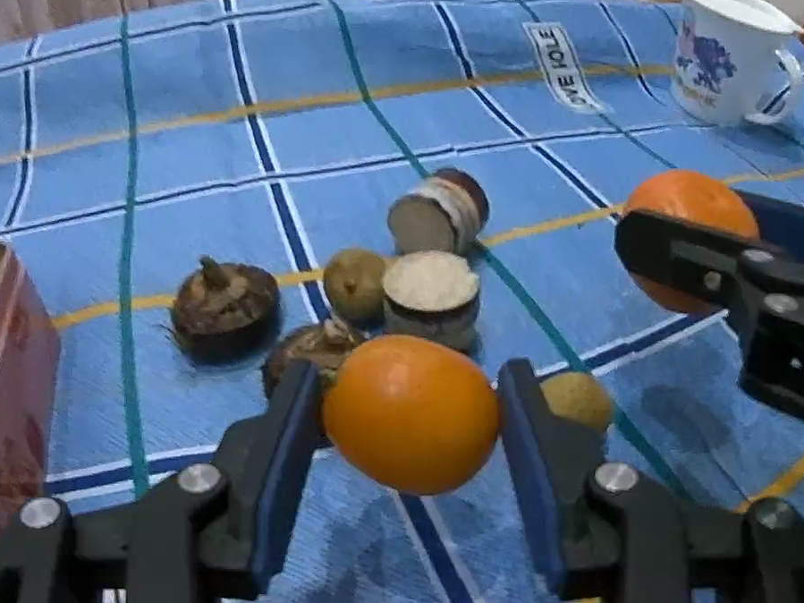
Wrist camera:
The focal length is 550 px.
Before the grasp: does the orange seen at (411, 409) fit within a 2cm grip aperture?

No.

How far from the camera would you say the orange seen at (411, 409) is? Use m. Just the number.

0.106

